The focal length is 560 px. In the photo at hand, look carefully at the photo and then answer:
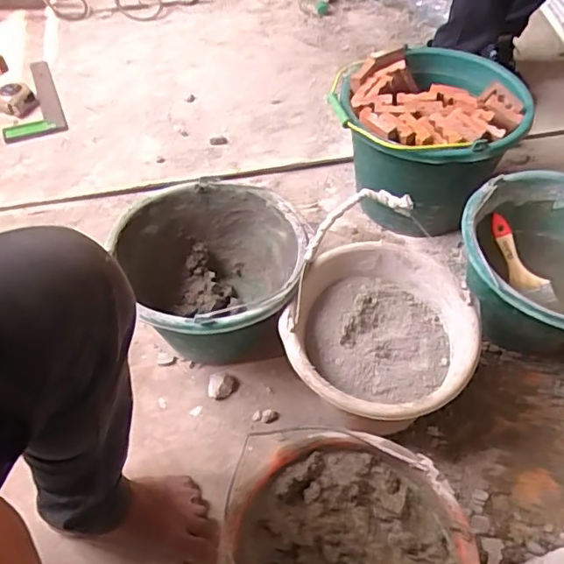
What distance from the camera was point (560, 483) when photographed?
73.8 centimetres

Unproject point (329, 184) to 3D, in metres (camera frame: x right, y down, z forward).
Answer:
(0.096, -0.196, 1.115)

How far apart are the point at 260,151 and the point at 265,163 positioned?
4.5cm

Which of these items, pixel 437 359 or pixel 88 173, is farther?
pixel 88 173

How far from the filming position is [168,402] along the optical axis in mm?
808

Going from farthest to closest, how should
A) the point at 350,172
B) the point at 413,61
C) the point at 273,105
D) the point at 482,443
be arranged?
the point at 273,105
the point at 350,172
the point at 413,61
the point at 482,443

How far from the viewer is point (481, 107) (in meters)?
0.870

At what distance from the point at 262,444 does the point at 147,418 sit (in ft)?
0.552

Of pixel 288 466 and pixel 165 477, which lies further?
pixel 165 477

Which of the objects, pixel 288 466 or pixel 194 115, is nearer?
pixel 288 466

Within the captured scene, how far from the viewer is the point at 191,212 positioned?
862 millimetres

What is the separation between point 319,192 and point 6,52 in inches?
35.70

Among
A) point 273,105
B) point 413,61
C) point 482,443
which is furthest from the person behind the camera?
point 273,105

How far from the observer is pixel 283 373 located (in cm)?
83.8

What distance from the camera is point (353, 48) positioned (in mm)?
1476

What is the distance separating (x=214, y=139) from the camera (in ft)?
3.853

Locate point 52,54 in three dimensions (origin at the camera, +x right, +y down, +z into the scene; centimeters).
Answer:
(-58.4, -57.7, 141.4)

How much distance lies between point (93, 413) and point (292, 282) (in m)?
0.335

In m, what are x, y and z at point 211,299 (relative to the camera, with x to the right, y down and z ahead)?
(-0.110, 0.027, 0.869)

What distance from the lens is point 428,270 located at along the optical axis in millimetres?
747

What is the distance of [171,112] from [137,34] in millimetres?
420

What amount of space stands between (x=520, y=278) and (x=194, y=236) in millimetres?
509

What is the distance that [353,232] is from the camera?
1.060 m
